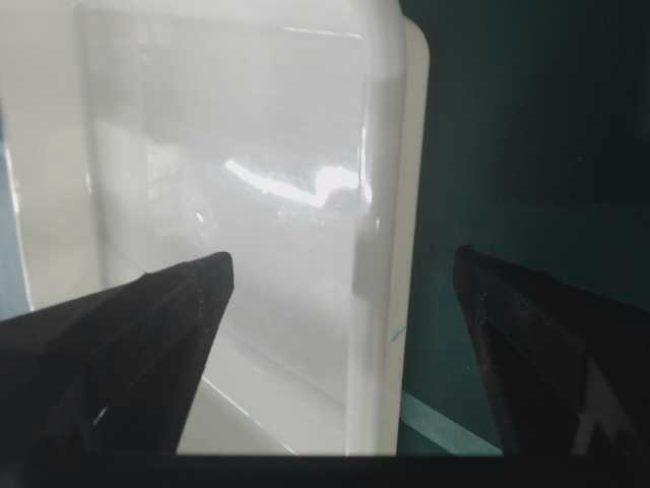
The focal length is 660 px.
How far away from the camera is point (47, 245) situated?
0.369 m

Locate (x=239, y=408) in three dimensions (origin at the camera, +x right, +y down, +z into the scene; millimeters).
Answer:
(-37, 70, 298)

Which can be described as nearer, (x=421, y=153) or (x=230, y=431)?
(x=421, y=153)

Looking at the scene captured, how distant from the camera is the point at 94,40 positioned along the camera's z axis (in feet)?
1.064

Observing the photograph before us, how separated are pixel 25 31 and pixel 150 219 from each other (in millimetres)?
112

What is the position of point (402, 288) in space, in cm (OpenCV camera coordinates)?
(2.3, 1.0, 18.8)

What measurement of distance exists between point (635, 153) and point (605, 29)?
26 millimetres

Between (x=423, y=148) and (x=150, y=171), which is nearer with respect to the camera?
(x=423, y=148)

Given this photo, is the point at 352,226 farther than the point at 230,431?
No

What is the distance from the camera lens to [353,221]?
0.686 feet

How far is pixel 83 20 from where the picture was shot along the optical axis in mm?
329

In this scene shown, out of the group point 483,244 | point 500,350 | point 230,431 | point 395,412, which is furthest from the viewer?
point 230,431

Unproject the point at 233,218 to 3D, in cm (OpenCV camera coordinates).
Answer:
(-3.5, -1.4, 26.4)

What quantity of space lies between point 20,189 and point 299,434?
0.674 feet

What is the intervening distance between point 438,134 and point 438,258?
0.113 ft

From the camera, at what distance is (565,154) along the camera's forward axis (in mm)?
149

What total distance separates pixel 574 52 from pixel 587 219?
0.120 ft

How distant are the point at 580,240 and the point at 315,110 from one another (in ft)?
0.315

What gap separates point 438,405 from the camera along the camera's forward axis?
199mm

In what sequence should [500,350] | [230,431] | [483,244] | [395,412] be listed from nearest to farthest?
[500,350] < [483,244] < [395,412] < [230,431]

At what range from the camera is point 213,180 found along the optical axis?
26.9 cm

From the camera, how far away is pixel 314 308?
0.774ft

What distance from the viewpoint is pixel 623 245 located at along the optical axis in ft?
0.470
